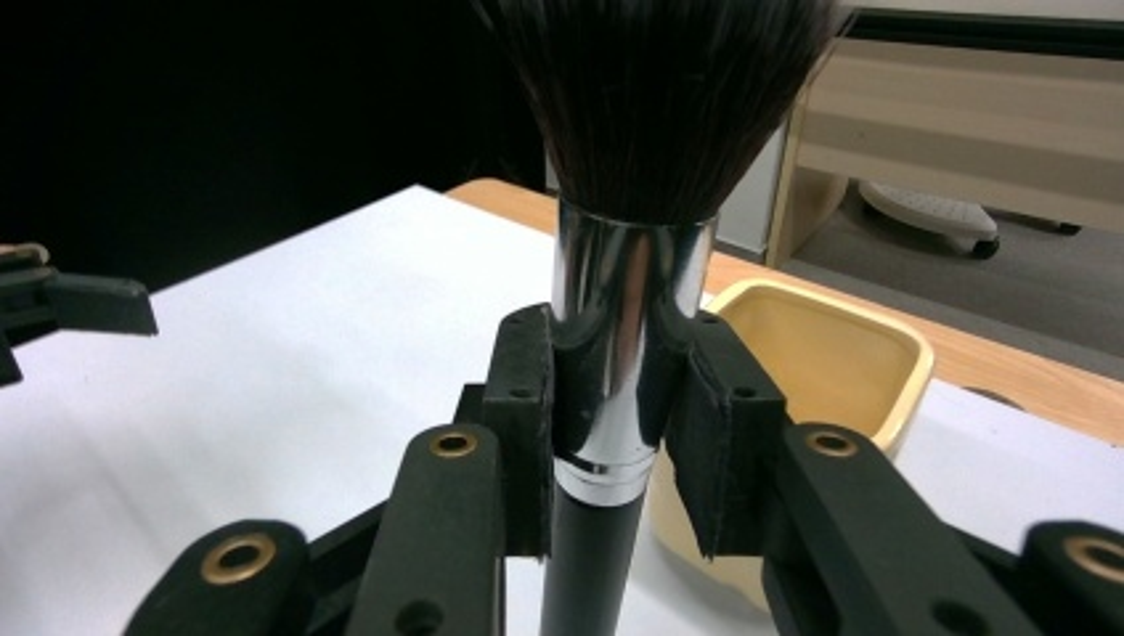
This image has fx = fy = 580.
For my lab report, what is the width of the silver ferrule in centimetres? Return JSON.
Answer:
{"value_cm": 1.9}
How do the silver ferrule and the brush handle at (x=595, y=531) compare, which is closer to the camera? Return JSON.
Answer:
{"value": "silver ferrule"}
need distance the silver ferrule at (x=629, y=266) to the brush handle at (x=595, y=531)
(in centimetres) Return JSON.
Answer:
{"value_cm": 5.6}
